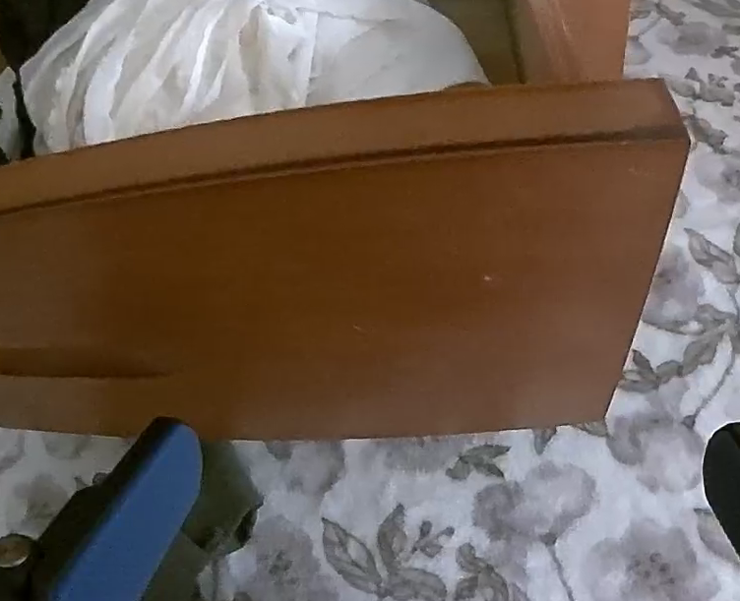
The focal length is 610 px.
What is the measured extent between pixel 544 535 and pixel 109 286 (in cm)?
26.1

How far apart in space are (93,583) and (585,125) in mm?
110

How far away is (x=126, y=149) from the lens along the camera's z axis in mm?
122

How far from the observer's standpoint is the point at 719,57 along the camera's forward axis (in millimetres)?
466

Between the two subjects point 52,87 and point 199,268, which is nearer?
point 199,268

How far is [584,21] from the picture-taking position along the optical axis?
0.885ft

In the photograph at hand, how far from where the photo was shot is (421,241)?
0.414 feet

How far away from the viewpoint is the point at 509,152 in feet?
0.34

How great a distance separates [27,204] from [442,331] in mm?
109

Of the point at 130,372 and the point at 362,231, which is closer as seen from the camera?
the point at 362,231

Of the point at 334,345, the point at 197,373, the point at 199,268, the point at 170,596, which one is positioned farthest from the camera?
the point at 170,596

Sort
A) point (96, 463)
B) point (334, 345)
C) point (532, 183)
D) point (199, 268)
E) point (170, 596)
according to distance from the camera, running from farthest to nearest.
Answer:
point (96, 463)
point (170, 596)
point (334, 345)
point (199, 268)
point (532, 183)

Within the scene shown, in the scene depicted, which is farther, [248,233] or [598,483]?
[598,483]

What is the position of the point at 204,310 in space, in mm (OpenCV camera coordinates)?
(-44, 3, 155)

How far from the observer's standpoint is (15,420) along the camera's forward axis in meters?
0.26

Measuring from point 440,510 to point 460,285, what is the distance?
0.23m

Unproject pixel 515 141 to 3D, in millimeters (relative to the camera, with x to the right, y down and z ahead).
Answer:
(26, -28, 103)

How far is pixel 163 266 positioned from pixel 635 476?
282mm

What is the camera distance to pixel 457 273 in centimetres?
13.5

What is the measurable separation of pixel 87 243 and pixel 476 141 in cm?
9.3

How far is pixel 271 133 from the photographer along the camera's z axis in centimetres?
11.5

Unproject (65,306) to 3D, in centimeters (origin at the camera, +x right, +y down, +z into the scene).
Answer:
(-8.8, 0.3, 15.8)

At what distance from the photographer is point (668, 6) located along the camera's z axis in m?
0.52
